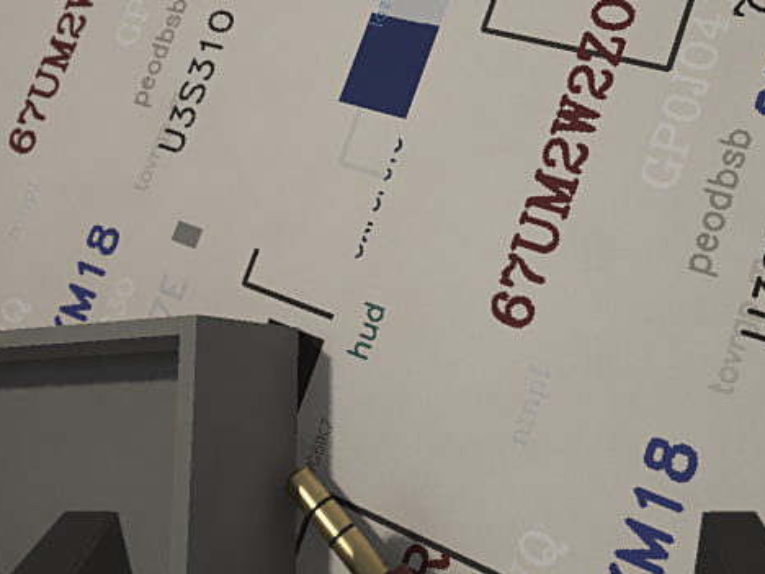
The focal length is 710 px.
Left or right: which way must the jaws travel to line up with the spot at pixel [726, 54]?
(1) left (2) right
-> 2
how far forward must the claw go to be level with the spot at pixel [726, 54]
(1) 4 cm (2) 2 cm (3) 8 cm (4) 18 cm
-> 3
